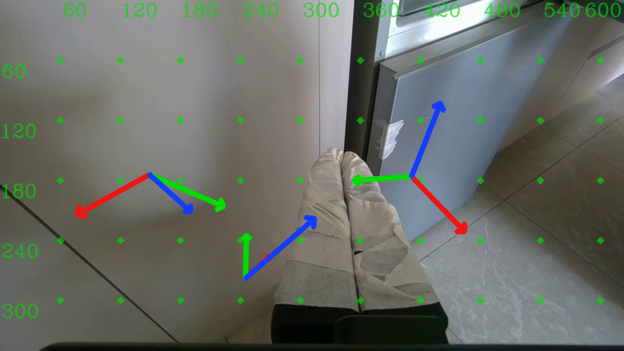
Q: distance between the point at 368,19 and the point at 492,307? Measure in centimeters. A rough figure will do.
100
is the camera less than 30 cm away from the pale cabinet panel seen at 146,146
no
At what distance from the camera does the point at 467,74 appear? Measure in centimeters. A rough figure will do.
64
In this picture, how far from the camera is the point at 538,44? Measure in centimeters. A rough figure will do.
76
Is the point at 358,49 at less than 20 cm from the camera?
no
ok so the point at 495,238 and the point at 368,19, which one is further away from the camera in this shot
point at 495,238
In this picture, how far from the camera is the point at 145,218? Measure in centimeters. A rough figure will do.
50
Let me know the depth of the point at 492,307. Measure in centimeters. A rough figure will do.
104
